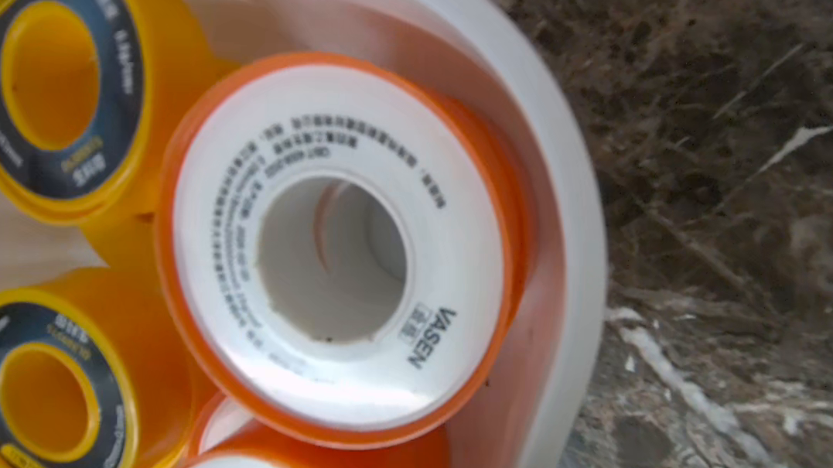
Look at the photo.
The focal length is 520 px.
If the sealing tape spool seen at column 310, row 303 and the yellow spool seen at column 78, row 390 were swept leftward together in the camera's view, which of the sealing tape spool seen at column 310, row 303 or the yellow spool seen at column 78, row 390 would be at the back, liable to be bumped from behind?
the sealing tape spool
If you had to point to where the yellow spool seen at column 78, row 390 is, would you point left or right of centre?
left
If the photo is revealed on screen with a downward wipe, which of the sealing tape spool seen at column 310, row 303 or the yellow spool seen at column 78, row 390 shows up first?
the sealing tape spool
